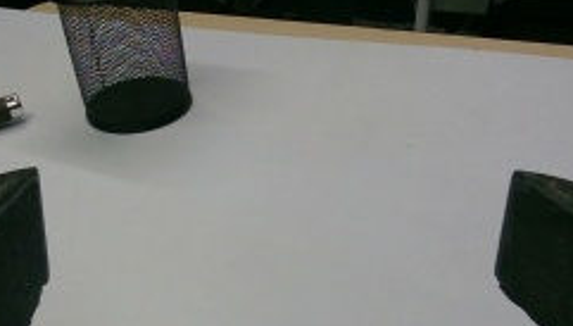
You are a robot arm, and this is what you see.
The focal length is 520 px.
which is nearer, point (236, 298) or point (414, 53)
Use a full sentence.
Of point (236, 298) and point (414, 53), the one in front from the camera's view is point (236, 298).
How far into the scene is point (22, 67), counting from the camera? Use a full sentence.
Judging by eye, point (22, 67) is 19 in from the camera.
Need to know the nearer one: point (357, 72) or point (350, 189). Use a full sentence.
Between point (357, 72) and point (350, 189), the one that comes first in depth is point (350, 189).
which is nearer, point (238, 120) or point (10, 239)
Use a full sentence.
From the camera's viewpoint, the closer of point (238, 120) and point (10, 239) is point (10, 239).
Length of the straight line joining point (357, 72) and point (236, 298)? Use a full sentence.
The distance from point (357, 72) to point (236, 298) is 10 in.
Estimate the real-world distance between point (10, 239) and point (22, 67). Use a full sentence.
Point (10, 239) and point (22, 67) sit about 18 in from each other.
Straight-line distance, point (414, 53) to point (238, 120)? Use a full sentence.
Between point (414, 53) and point (238, 120), the distance is 7 in.
